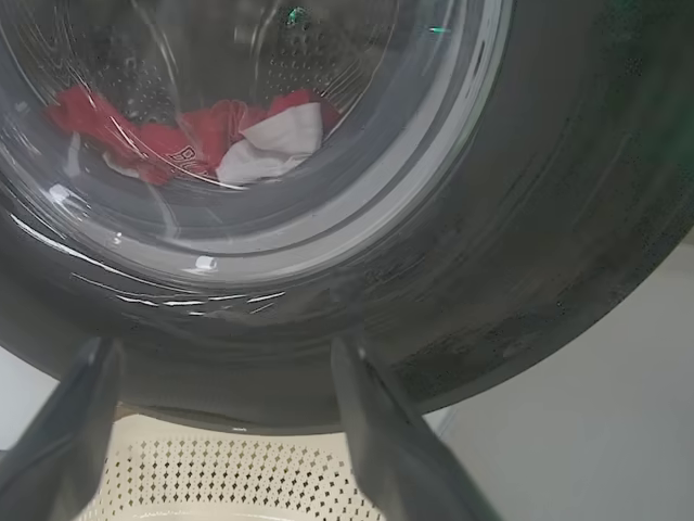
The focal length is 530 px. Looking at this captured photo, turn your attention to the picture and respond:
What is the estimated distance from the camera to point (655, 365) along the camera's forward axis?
0.948m

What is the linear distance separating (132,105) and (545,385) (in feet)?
2.275

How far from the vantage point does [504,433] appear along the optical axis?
0.727 meters

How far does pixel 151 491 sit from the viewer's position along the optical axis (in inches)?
19.03

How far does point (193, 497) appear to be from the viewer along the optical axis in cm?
50.3

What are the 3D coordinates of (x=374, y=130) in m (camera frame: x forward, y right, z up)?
(0.374, 0.018, 0.089)

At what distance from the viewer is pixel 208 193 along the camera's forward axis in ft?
1.326

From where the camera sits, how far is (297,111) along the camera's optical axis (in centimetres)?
41.3

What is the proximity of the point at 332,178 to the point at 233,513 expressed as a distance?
1.153 ft

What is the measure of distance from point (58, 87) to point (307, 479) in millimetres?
420

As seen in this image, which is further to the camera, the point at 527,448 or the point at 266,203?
the point at 527,448

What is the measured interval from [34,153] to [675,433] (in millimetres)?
885

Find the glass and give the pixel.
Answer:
[182,139]

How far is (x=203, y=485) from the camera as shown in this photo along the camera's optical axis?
0.502 m

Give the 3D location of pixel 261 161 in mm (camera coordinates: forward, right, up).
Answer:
(427, -69, 81)

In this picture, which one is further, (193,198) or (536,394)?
(536,394)

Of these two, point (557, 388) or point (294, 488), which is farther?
point (557, 388)

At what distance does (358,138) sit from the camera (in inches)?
15.17
